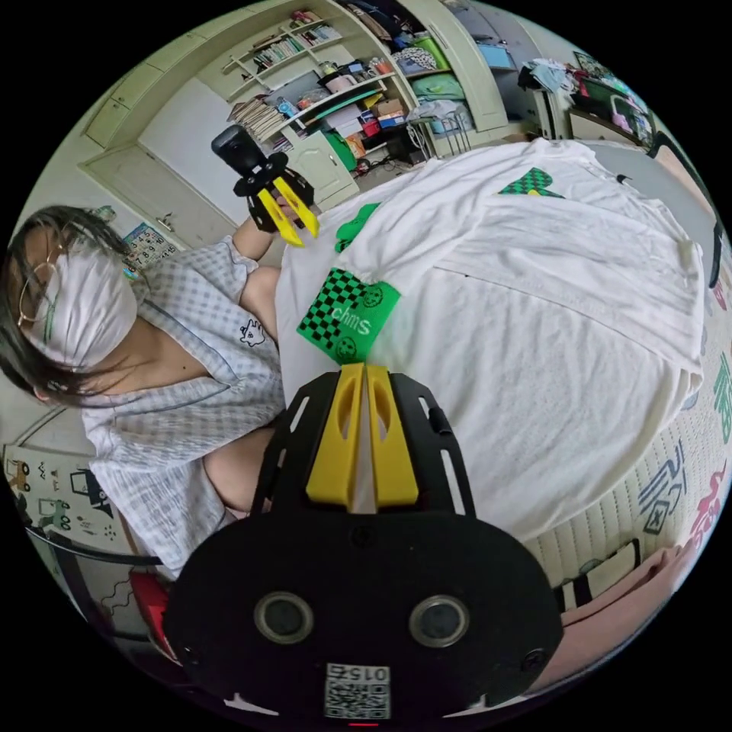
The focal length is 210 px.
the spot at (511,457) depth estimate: 15 cm
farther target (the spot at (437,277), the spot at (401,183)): The spot at (401,183)
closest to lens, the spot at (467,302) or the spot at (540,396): The spot at (540,396)
